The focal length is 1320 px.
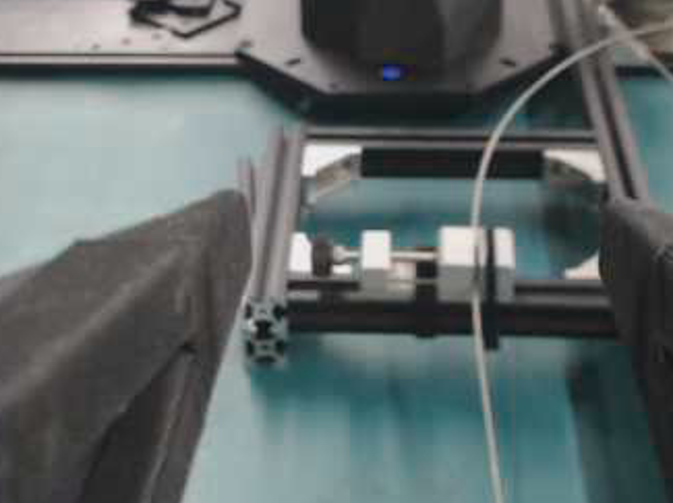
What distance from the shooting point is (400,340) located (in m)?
0.590

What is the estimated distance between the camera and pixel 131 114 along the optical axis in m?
0.761

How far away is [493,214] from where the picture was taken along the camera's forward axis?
0.669 meters

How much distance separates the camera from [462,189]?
0.689 m

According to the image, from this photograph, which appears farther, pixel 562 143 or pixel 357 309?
pixel 562 143

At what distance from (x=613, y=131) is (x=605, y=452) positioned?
219 millimetres

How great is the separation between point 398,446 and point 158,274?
1.338ft

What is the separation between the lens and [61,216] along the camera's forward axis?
26.48 inches

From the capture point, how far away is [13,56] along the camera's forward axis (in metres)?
0.808

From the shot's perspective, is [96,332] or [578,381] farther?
[578,381]

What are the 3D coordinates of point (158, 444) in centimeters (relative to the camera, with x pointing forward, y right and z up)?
(14.7, -1.9, -2.1)

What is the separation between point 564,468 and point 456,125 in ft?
0.868

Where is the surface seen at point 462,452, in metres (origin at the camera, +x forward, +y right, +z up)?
(0.531, 0.051, -0.080)

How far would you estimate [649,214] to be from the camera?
15.0 centimetres

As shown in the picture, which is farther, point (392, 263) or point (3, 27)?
point (3, 27)

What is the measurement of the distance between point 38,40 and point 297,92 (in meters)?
0.187

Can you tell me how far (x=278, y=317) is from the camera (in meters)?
0.558

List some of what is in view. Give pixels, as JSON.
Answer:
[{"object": "wire", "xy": [483, 369]}]
